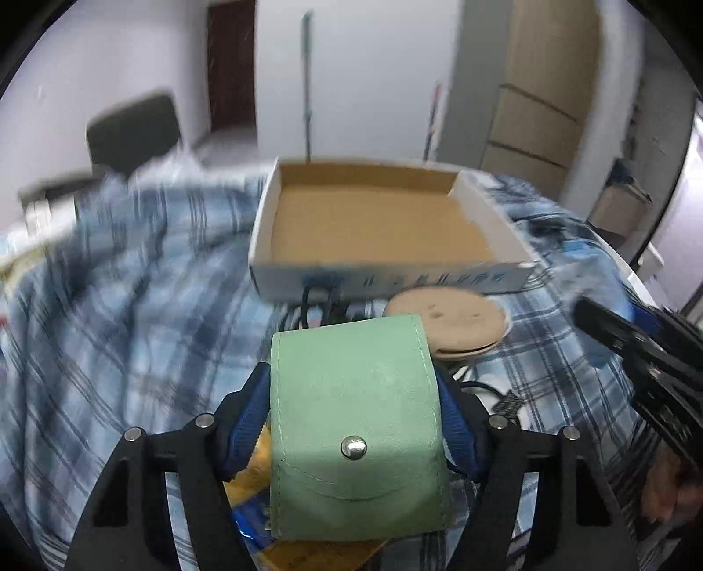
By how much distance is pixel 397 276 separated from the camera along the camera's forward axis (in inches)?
7.44

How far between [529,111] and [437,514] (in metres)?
1.187

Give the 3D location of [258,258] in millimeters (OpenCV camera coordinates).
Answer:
(-63, -26, 175)

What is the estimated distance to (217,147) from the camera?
8.160 ft

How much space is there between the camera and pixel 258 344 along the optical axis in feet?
0.571

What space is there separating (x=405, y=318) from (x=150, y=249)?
0.230 metres

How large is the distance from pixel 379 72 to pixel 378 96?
0.135m

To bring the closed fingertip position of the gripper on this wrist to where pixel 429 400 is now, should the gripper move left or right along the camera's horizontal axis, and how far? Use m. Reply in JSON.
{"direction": "right", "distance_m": 0.030}

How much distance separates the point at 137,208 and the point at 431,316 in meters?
0.278

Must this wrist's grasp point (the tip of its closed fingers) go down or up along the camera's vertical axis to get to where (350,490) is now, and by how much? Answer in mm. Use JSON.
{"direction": "down", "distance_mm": 33}

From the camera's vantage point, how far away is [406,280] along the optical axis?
0.194 m

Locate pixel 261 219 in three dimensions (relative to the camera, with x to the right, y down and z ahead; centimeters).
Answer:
(-7.1, -6.1, 19.8)

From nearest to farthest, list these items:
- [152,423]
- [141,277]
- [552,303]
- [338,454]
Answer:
1. [338,454]
2. [152,423]
3. [141,277]
4. [552,303]

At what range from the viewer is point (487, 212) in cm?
27.1

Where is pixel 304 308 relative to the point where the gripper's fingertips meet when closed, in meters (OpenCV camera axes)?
(-0.030, -0.027, 0.039)

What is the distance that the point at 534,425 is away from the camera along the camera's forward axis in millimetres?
143

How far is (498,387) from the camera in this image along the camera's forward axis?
16.3cm

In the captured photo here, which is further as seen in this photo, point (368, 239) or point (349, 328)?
point (368, 239)

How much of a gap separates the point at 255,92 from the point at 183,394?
134.5 centimetres

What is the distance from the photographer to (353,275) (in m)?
0.182

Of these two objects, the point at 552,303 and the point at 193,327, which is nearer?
the point at 193,327

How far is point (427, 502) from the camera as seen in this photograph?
70 millimetres

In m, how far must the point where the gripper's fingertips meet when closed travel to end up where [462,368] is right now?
0.066

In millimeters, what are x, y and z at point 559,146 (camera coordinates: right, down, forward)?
(912, -655, 775)

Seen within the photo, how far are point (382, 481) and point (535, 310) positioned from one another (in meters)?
0.223

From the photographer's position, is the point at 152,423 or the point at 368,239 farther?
the point at 368,239

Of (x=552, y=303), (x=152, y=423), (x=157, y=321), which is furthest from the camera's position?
(x=552, y=303)
